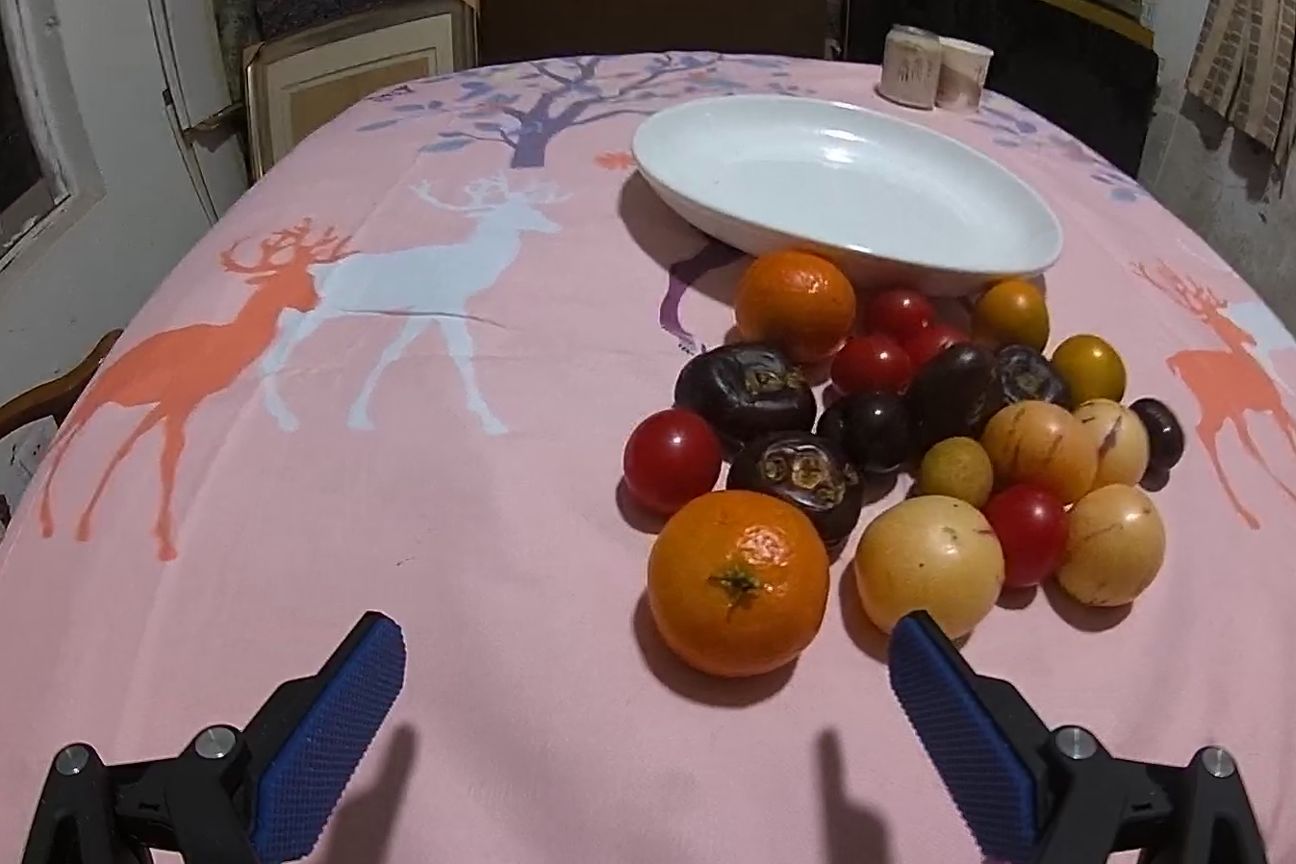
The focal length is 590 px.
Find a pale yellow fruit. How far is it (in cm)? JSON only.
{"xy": [928, 556], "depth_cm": 13.6}
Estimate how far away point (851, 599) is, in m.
0.16
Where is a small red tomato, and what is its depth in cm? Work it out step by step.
Position in the image: (672, 460)
Opposite edges: (626, 485), (713, 432)
Span in pixels = √((713 − 626)² + (485 − 432)²) = 102 px
True span ≈ 3.0 cm
Depth = focal length × true span / span in pixels = 590 × 3.0 / 102 = 17.4 cm
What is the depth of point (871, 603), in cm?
14.5
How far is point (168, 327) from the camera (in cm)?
24.6
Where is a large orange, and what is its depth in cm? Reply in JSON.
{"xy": [736, 565], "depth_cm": 12.7}
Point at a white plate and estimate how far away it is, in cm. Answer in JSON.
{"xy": [885, 195], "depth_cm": 32.8}
